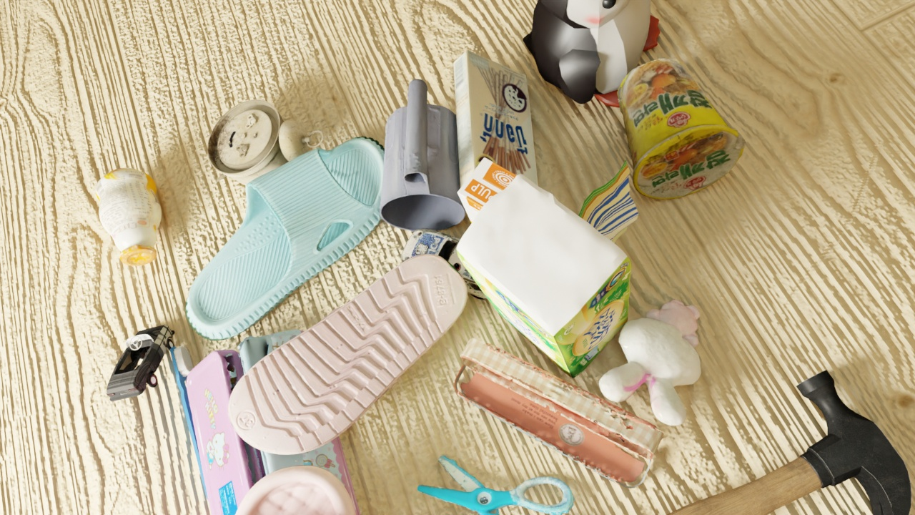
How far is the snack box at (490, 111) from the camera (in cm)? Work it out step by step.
Edges: (458, 57), (465, 183)
True size across the line of sight ≈ 12.7 cm
Apparent size = √((465 − 458)² + (183 − 57)²) = 126 px
Focal length ≈ 660 px
Distance = focal length × true size / apparent size = 660 × 12.7 / 126 = 66.5 cm
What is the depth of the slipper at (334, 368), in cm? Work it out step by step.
Edges: (239, 436), (464, 280)
True size across the line of sight ≈ 25.2 cm
Apparent size = √((464 − 239)² + (436 − 280)²) = 274 px
Distance = focal length × true size / apparent size = 660 × 25.2 / 274 = 60.7 cm
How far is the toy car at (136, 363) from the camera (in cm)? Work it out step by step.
Edges: (157, 326), (126, 398)
True size across the line of sight ≈ 7.9 cm
Apparent size = √((157 − 126)² + (398 − 326)²) = 78 px
Distance = focal length × true size / apparent size = 660 × 7.9 / 78 = 66.8 cm
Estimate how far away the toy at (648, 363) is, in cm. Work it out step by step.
Edges: (698, 310), (654, 416)
True size across the line of sight ≈ 9.8 cm
Apparent size = √((698 − 654)² + (416 − 310)²) = 115 px
Distance = focal length × true size / apparent size = 660 × 9.8 / 115 = 56.2 cm
